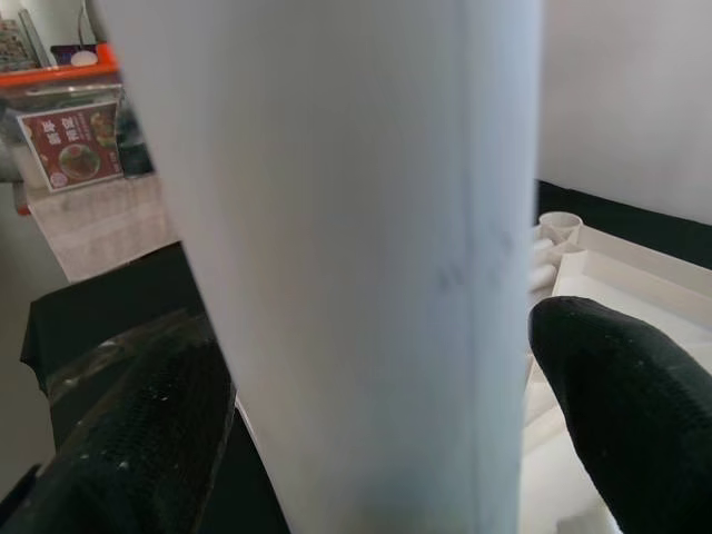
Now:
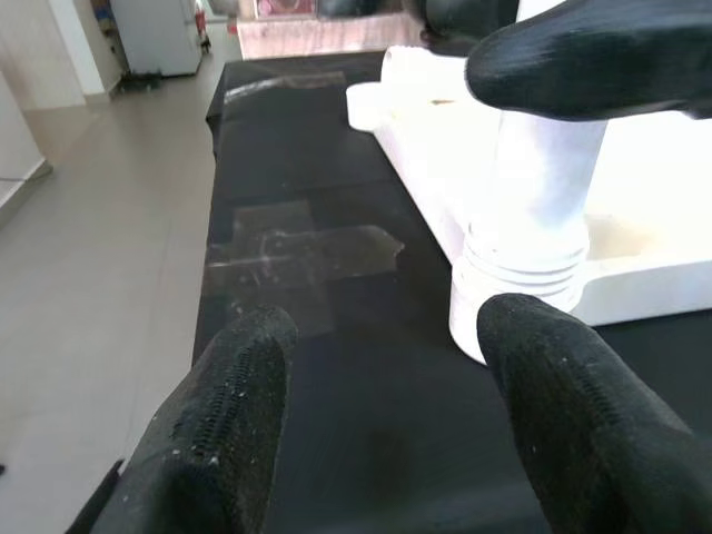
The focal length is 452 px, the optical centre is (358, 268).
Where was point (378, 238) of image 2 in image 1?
out of view
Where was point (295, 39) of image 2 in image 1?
[107, 204]
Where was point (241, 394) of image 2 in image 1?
on the gripper
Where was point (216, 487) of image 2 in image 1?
on the gripper
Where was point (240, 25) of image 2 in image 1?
[33, 203]
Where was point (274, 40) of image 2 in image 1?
[81, 211]
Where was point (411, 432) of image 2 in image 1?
out of view
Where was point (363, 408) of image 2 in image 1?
out of view
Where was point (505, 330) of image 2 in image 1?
on the gripper
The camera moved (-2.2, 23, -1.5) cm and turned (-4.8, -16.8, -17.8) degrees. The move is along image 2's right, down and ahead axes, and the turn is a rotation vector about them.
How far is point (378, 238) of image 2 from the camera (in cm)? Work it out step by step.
Same point in image 1: out of view, so can't triangulate
Depth ≈ 33.2 cm
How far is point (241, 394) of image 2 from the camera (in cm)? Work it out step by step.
Same point in image 1: it moves with the camera, so can't triangulate
Depth ≈ 6.8 cm
